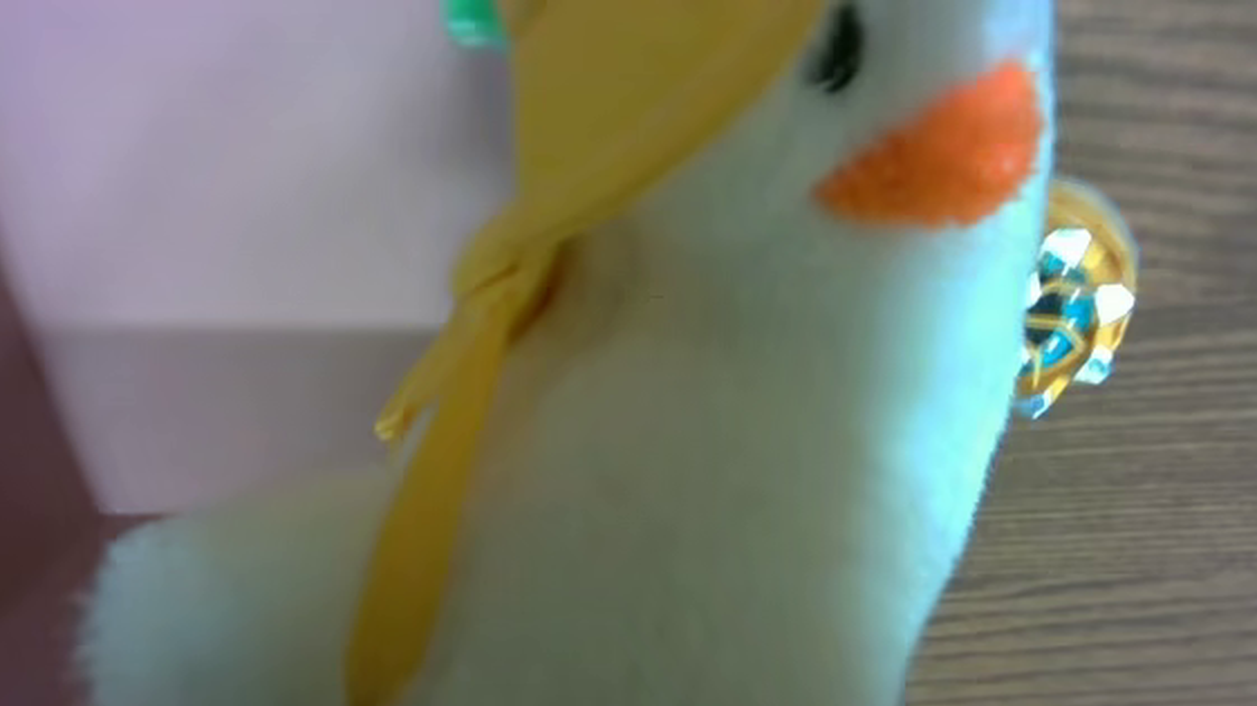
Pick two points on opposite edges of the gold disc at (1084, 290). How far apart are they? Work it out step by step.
Real span ≈ 4.2 cm
Opposite edges: (1065, 391), (1102, 196)
Apparent span = √((1102 − 1065)² + (391 − 196)²) = 198 px
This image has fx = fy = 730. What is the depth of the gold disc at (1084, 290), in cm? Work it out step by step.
Depth = focal length × real span / apparent span = 730 × 4.2 / 198 = 15.5 cm
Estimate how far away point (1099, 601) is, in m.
0.233
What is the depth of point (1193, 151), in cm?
17.2
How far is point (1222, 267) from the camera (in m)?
0.184
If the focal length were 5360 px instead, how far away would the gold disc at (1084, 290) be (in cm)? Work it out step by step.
Depth = focal length × real span / apparent span = 5360 × 4.2 / 198 = 113.7 cm
